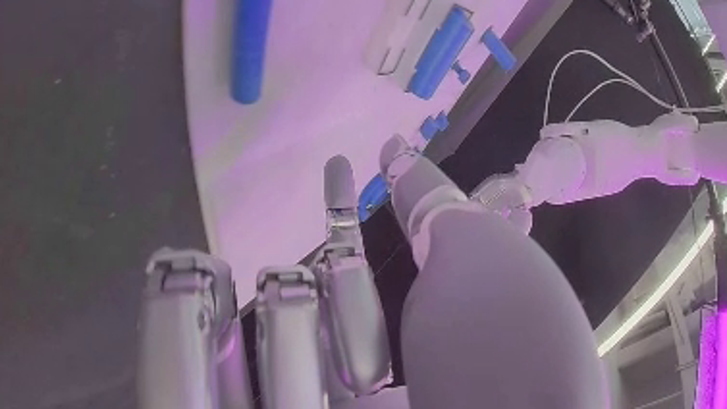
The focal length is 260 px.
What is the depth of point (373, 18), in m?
0.129
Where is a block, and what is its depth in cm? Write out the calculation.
Position in the image: (440, 53)
Opposite edges: (415, 95), (466, 11)
Size in pixels = √((466 − 415)² + (95 − 11)²) = 98 px
True size ≈ 6.4 cm
Distance = focal length × true size / size in pixels = 260 × 6.4 / 98 = 17.0 cm
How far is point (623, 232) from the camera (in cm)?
77.8
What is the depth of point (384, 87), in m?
0.198
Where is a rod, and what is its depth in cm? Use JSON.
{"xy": [251, 16], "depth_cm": 6.9}
